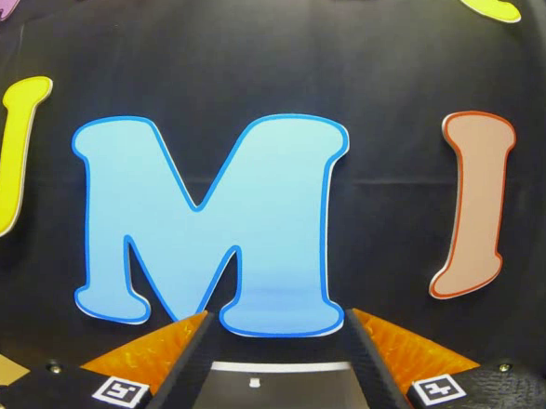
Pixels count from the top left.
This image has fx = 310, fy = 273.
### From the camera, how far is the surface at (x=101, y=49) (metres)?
Roughly 0.327 metres

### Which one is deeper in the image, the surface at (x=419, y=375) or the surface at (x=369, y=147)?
The surface at (x=369, y=147)

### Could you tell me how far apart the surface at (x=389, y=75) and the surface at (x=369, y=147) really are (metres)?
Roughly 0.117 metres

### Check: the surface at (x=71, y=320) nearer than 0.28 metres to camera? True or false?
False

